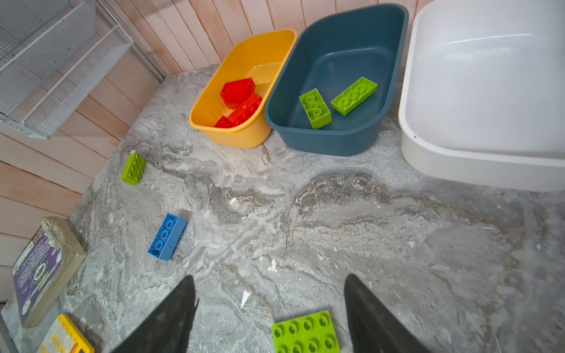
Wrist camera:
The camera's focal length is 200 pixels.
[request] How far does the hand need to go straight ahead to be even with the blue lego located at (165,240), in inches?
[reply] Approx. 7.1 in.
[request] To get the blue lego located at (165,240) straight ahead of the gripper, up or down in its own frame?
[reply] It's down in the gripper's frame.
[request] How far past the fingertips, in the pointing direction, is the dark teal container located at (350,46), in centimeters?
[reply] I'd say 37.8 cm.
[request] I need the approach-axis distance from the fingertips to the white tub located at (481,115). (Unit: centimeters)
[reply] 18.5 cm or so.
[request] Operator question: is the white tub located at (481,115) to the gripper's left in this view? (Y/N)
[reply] N
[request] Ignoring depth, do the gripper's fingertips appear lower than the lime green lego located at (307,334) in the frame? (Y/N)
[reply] N.
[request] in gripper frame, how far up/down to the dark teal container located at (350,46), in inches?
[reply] It's 4.9 in up in the gripper's frame.
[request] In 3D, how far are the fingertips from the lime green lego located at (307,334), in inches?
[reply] 6.0 in away.
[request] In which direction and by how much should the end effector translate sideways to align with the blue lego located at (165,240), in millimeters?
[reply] Probably 175 mm left.
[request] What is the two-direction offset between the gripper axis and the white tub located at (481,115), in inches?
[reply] Move 10.1 in right and 1.6 in up.
